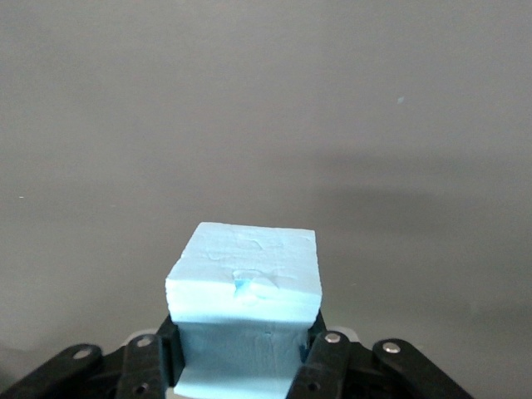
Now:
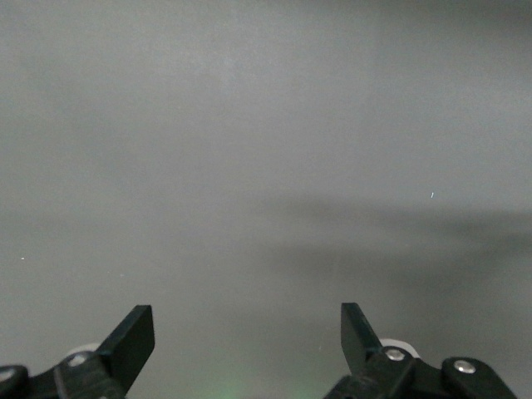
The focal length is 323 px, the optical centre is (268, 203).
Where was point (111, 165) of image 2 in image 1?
[85, 97]
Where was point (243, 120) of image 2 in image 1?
[205, 36]
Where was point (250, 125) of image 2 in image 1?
[213, 40]
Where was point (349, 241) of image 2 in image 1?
[323, 153]
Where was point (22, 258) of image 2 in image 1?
[22, 196]
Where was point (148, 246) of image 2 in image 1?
[133, 174]
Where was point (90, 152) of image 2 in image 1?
[62, 85]
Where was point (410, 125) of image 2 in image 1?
[375, 24]
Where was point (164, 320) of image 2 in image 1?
[159, 243]
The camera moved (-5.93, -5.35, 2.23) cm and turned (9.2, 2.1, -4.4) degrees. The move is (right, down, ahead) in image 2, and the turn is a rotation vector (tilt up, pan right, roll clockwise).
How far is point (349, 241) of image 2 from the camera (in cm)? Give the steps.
Match in image 1: (323, 153)
Lens distortion: small
With the camera's turn undone = (323, 153) rotated by (-9.2, -2.1, 4.4) degrees = (312, 209)
Shift in x = 312 − 349 = -37 px
Pixels from centre = 312 − 268 = 44 px
Depth = (focal length × move right − pixels from centre × move ahead) / shift = (323 × (-5.93) − 44 × 2.23) / (-37) = (-1915.39 − 98.12) / (-37) = -2013.51 / (-37) = 54.4 cm
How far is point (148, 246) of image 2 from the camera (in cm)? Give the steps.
Match in image 1: (133, 174)
Lens distortion: small
With the camera's turn undone = (133, 174) rotated by (-9.2, -2.1, 4.4) degrees = (120, 215)
Shift in y = 215 − 246 = -31 px
Pixels from centre = 215 − 203 = 12 px
Depth = (focal length × move down − pixels from centre × move ahead) / shift = (323 × (-5.35) − 12 × 2.23) / (-31) = (-1728.05 − 26.76) / (-31) = -1754.81 / (-31) = 56.6 cm
